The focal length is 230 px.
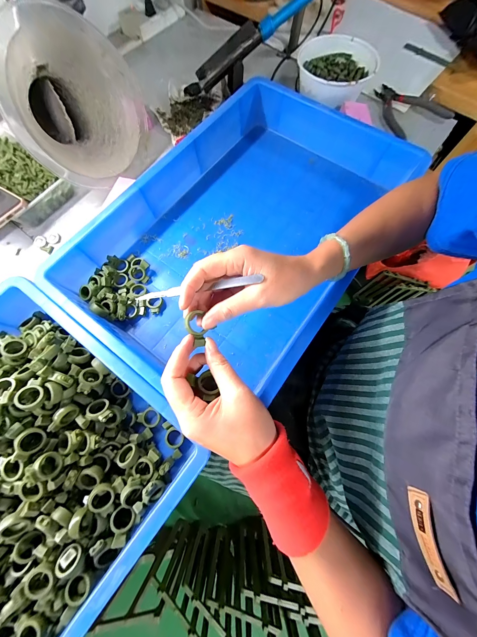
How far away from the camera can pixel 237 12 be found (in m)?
0.701

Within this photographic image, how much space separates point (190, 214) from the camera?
1.475 ft

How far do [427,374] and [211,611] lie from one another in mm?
825

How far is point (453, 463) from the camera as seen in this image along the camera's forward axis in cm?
16.3

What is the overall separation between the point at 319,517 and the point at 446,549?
0.088 meters

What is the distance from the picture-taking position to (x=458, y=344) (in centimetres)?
18.2

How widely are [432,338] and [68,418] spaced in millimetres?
411

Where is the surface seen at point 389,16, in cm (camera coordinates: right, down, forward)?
(44.7, -89.4, 67.5)

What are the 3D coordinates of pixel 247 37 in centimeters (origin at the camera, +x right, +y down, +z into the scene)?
(1.7, -55.0, 44.7)

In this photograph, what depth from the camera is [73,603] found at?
0.243 m

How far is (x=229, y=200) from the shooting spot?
457 millimetres

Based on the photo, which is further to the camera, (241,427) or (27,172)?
(27,172)

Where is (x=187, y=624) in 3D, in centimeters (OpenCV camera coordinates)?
(-12.8, 76.8, 57.2)

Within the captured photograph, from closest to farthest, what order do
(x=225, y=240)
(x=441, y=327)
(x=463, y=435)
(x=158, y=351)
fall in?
1. (x=463, y=435)
2. (x=441, y=327)
3. (x=158, y=351)
4. (x=225, y=240)

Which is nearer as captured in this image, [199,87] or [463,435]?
[463,435]

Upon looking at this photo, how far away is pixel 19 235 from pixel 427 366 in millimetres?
671

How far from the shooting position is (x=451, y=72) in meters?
0.560

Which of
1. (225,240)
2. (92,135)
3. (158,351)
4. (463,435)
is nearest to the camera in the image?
(463,435)

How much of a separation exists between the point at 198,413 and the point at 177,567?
84.7cm

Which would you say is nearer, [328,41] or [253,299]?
[253,299]

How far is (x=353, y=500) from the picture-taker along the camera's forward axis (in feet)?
0.897

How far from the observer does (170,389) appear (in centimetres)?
19.8

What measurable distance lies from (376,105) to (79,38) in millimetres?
608
